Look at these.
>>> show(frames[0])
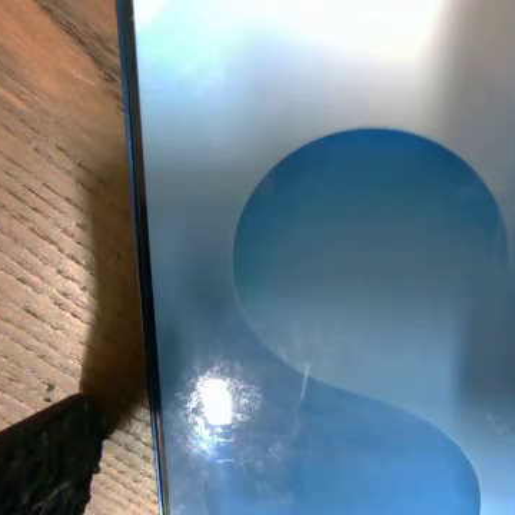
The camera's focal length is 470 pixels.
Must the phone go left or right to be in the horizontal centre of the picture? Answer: Left.
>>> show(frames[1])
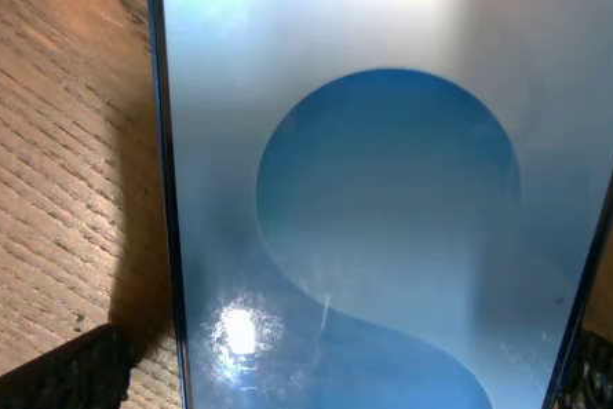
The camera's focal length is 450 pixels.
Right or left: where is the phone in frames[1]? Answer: Right.
